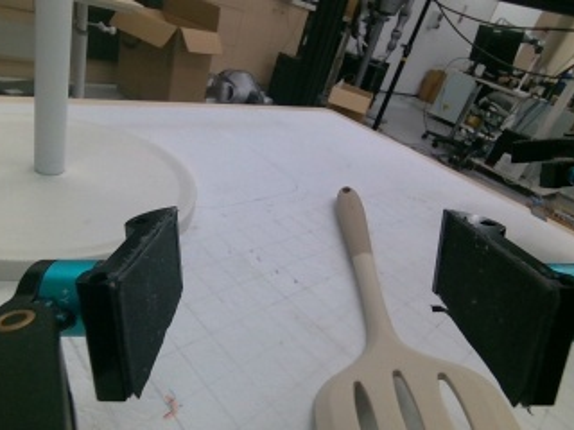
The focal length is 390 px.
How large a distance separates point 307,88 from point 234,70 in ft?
3.227

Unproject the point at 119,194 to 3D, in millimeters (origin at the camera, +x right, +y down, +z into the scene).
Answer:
(-119, -15, 270)

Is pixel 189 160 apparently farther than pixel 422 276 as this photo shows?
Yes

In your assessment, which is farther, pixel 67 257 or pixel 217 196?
pixel 217 196

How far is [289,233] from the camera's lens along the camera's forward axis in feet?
1.031

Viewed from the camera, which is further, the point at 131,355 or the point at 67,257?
the point at 67,257

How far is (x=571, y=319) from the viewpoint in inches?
2.65

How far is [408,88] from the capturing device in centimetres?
477.6

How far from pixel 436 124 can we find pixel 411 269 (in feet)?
14.061

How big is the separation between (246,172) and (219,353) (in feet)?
0.745

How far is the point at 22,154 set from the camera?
27.3cm

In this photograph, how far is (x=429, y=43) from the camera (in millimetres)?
4472

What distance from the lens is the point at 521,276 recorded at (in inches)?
2.92

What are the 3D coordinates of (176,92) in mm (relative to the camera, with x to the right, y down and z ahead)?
(-637, -707, 2213)

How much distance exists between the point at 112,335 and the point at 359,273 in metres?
0.238

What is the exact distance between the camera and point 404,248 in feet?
1.154

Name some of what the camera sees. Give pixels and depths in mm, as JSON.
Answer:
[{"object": "spatula", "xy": [365, 278], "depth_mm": 282}]

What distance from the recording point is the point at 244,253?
0.272m
